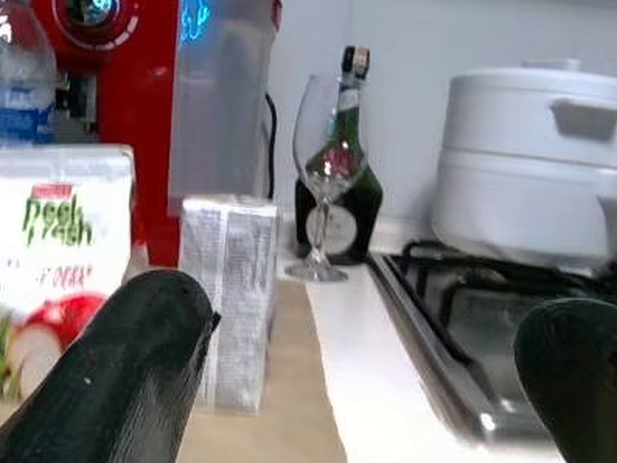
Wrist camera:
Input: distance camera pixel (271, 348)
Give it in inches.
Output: 14.4 in
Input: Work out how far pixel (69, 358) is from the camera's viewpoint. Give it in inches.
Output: 2.8 in
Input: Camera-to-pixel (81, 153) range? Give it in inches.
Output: 11.3 in
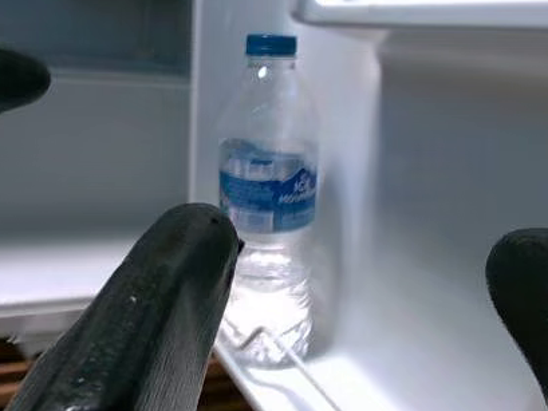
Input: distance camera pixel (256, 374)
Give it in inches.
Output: 13.3 in
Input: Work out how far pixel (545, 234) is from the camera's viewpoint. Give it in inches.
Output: 3.4 in
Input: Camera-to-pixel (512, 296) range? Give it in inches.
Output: 3.6 in
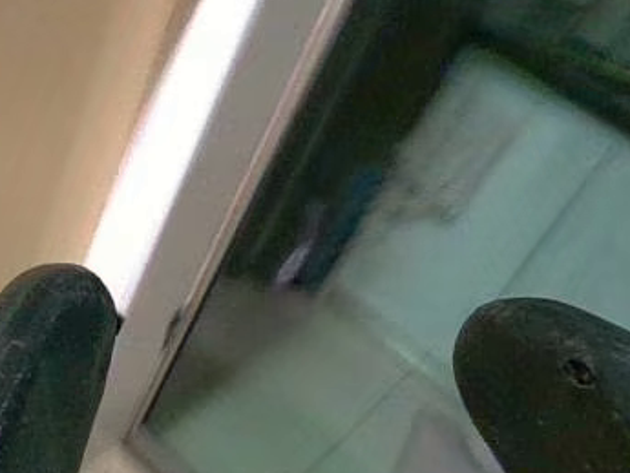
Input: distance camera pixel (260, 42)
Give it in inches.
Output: 30.8 in
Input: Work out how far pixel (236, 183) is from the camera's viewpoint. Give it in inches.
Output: 35.7 in
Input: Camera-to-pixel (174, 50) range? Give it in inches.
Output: 29.8 in
